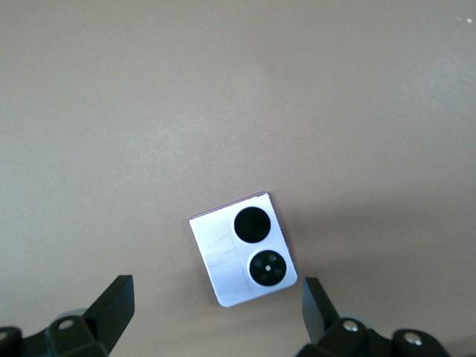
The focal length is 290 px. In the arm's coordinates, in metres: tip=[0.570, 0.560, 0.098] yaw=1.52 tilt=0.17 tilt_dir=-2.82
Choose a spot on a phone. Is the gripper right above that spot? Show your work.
Phone: at (244, 250)
Going straight down, the gripper lands at: (232, 252)
Gap right in the picture ~ 0.010 m
Gap up in the picture ~ 0.003 m
Picture right, in the arm's axes = (cos(yaw), sin(yaw)) = (cos(1.52), sin(1.52)) = (0.051, 0.999)
Picture up, in the arm's axes = (-sin(yaw), cos(yaw)) = (-0.999, 0.051)
Move = gap right * picture right + gap up * picture up = 0.010 * (0.051, 0.999) + 0.003 * (-0.999, 0.051) = (-0.002, 0.010) m
New position = tip + move = (0.570, 0.560) + (-0.002, 0.010) = (0.568, 0.570) m
Distance to move = sqrt((-0.002)**2 + 0.010**2) = 0.010 m
Lined up (within 0.02 m)? 0.010 < 0.02, so yes
